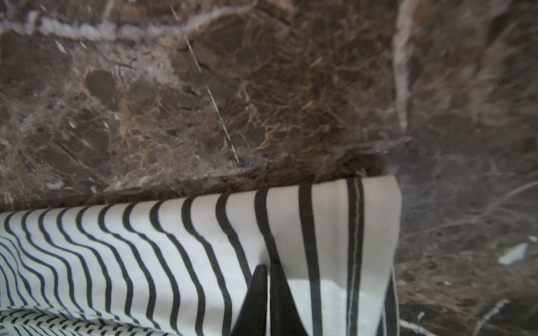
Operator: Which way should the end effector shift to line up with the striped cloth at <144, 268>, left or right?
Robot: left
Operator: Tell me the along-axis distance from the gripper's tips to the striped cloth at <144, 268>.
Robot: roughly 0.016 meters
